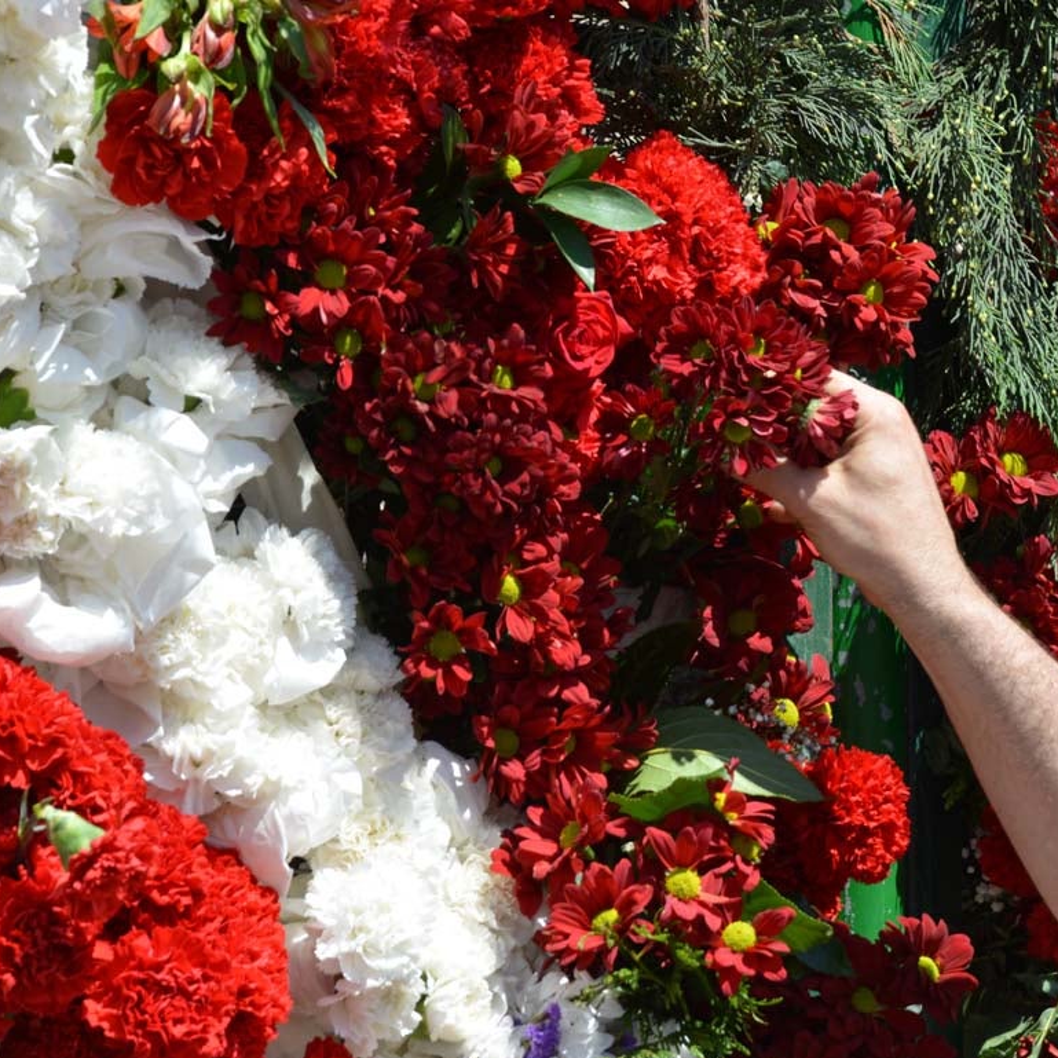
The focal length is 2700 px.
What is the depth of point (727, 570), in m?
1.166
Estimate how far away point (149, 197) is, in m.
0.959
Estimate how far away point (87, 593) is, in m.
0.956
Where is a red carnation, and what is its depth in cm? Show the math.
Location: (683, 240)
Edges: (651, 337), (681, 142)
Size in pixels = sqrt((681 - 651)^2 + (337 - 142)^2) = 197 px
Real size: about 8.0 cm
Distance from the camera = focal length * real size / size in pixels = 2700 * 8.0 / 197 = 109.6 cm
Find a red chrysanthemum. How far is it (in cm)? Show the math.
Location: (595, 916)
Edges: (557, 961), (634, 870)
Size in pixels = sqrt((634 - 557)^2 + (961 - 870)^2) = 119 px
Real size: about 4.7 cm
Distance from the camera = focal length * real size / size in pixels = 2700 * 4.7 / 119 = 106.6 cm
